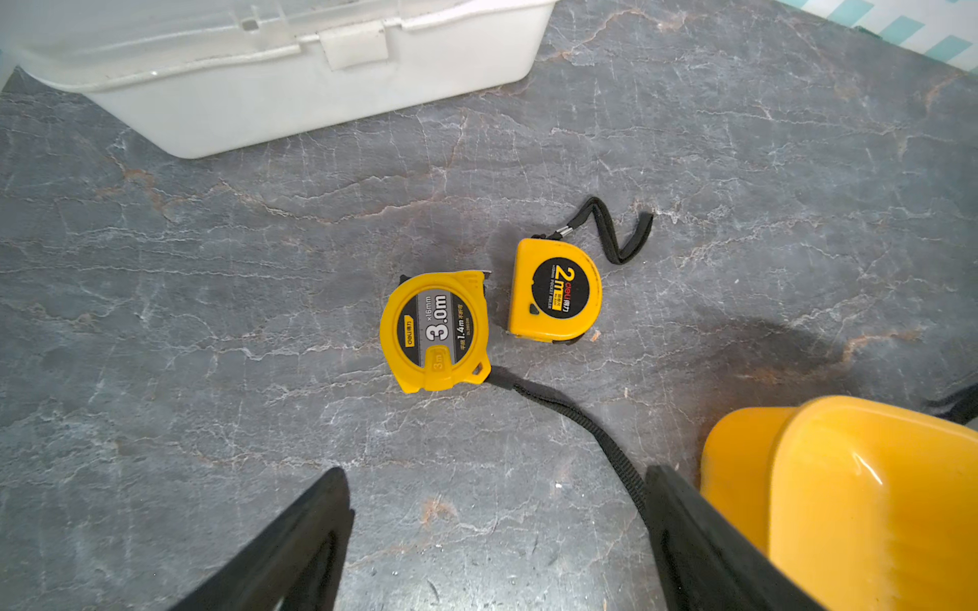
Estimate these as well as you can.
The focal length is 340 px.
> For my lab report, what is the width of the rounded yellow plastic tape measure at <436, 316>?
0.057 m.
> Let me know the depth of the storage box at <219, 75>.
0.162 m.
